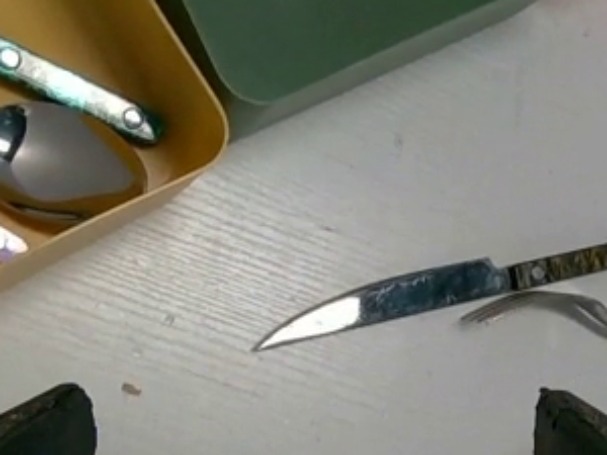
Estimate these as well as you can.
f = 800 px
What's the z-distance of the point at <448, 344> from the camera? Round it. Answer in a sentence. The point at <448, 344> has a depth from the camera of 34 centimetres.
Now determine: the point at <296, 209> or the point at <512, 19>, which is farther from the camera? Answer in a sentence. Of the pair the point at <296, 209> and the point at <512, 19>, the one farther out is the point at <512, 19>.
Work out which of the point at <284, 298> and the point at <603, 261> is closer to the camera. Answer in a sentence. Weighing the point at <284, 298> against the point at <603, 261> for camera distance, the nearer is the point at <284, 298>.
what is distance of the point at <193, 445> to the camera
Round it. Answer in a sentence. The point at <193, 445> lies at roughly 30 centimetres from the camera.
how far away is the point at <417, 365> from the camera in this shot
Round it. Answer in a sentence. The camera is separated from the point at <417, 365> by 33 centimetres.
